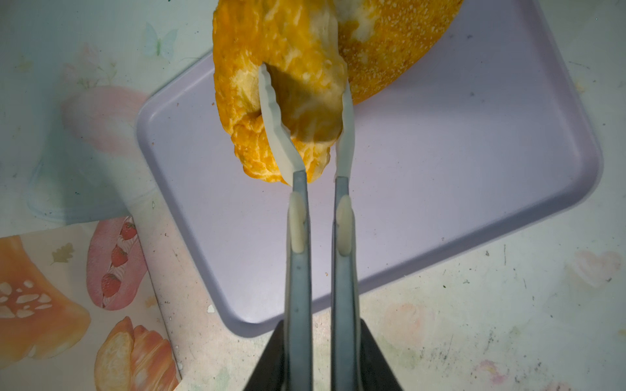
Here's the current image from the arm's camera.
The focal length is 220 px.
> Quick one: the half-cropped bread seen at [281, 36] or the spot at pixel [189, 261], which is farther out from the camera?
the spot at pixel [189, 261]
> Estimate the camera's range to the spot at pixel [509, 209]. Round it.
20 centimetres
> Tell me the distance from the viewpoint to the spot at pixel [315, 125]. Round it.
13 centimetres
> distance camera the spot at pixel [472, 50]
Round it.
19 centimetres
